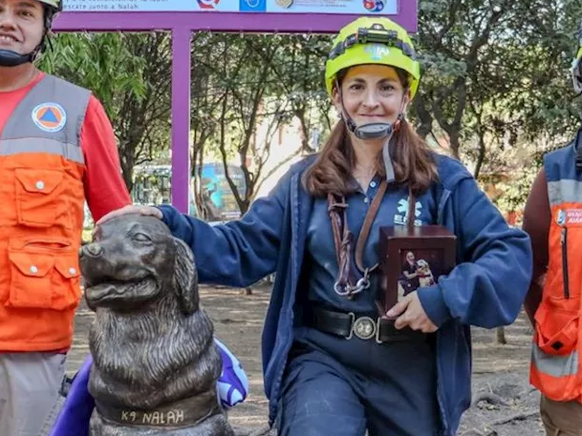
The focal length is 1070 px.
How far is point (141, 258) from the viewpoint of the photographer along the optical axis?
3.32 meters

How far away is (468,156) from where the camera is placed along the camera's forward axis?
15.9m

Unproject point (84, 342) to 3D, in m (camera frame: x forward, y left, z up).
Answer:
(12.11, 2.31, -1.39)

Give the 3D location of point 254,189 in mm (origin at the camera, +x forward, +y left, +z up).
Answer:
(20170, 681, 543)

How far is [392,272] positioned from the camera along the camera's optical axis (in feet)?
11.5

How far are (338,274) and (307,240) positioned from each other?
0.58ft

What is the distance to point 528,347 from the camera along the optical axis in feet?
37.9

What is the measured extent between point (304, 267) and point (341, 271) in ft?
0.64

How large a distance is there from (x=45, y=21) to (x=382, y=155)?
1354mm

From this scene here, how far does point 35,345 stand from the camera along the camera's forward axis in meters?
3.83

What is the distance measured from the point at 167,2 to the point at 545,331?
9.27ft

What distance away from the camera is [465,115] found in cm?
1457

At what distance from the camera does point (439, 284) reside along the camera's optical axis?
3505 mm

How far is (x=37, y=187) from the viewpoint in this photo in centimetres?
379

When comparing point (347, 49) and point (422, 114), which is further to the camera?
point (422, 114)

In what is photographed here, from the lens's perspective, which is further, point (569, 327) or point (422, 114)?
point (422, 114)

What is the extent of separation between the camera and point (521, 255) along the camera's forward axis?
12.0 feet

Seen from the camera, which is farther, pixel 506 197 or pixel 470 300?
pixel 506 197

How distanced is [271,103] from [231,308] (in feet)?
20.6

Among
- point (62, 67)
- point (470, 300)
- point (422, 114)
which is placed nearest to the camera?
point (470, 300)

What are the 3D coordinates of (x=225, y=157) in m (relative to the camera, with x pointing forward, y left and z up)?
(19.68, 1.21, 1.11)

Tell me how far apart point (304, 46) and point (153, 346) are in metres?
11.9

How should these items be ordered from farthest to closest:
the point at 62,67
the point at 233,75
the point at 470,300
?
the point at 233,75 → the point at 62,67 → the point at 470,300
